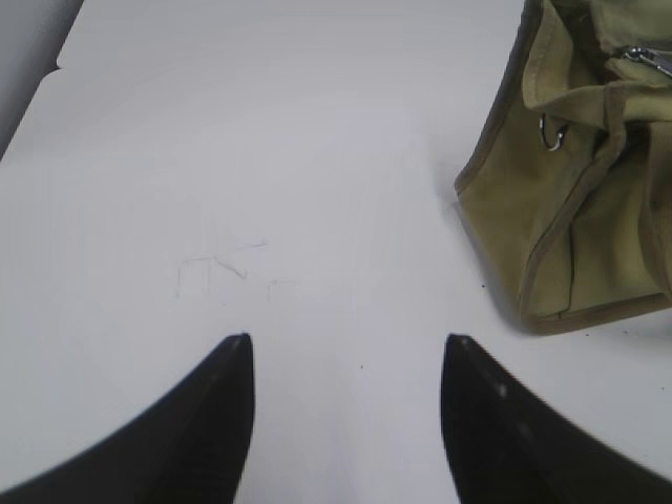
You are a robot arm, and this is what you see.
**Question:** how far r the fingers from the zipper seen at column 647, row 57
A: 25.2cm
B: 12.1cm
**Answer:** A

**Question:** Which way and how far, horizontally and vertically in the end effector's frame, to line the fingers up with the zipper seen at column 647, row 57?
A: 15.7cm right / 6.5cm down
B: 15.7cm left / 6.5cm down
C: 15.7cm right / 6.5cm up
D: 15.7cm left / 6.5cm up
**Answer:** C

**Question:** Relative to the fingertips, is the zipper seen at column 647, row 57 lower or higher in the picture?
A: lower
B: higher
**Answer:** B

